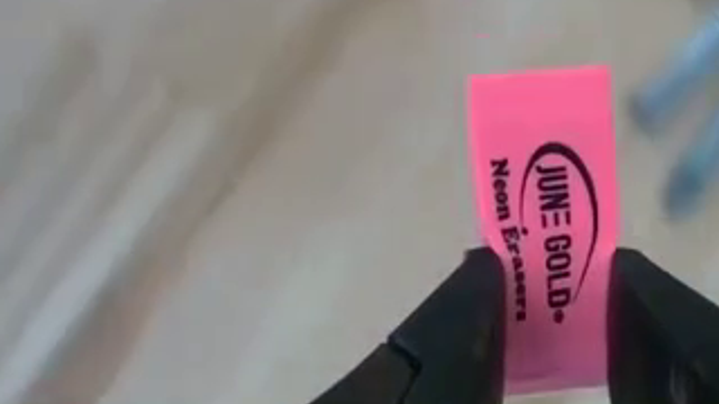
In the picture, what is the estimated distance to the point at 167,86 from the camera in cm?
18.2

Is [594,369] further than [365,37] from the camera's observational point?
No

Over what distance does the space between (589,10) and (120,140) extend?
0.122m

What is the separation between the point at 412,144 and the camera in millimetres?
189

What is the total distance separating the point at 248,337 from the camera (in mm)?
197

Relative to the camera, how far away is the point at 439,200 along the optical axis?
19.3cm

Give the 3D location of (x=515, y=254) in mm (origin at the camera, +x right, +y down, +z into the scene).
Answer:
(21, 7, 98)

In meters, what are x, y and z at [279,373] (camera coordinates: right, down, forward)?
(-0.020, 0.045, 0.200)

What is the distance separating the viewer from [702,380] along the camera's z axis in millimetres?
63

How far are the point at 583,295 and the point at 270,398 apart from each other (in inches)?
4.87

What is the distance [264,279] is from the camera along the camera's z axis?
0.194 m

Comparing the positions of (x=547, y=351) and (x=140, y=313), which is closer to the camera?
(x=547, y=351)

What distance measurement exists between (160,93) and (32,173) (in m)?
0.034

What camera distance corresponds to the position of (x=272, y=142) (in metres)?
0.187

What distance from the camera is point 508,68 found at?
0.186m

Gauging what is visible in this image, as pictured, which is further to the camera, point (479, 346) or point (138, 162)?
point (138, 162)

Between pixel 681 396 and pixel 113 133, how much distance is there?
0.493 ft

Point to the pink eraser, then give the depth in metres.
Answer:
(542,234), 0.096 metres
